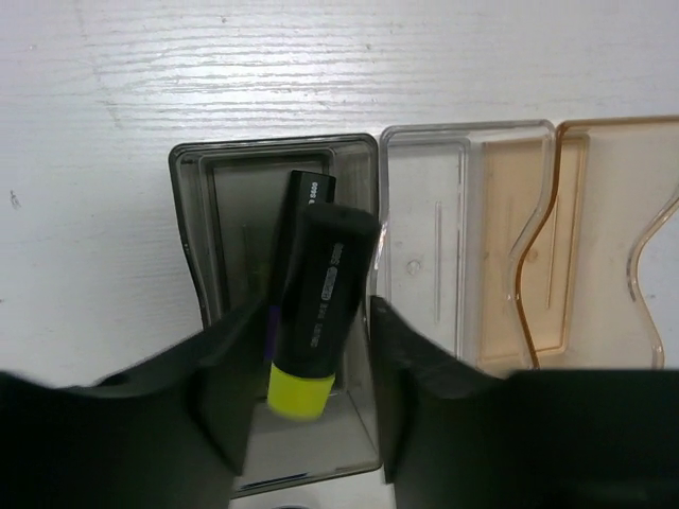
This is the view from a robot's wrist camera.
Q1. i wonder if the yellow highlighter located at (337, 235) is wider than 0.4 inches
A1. yes

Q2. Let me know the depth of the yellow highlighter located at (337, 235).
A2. approximately 5.0 inches

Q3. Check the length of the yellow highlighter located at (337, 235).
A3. approximately 3.0 inches

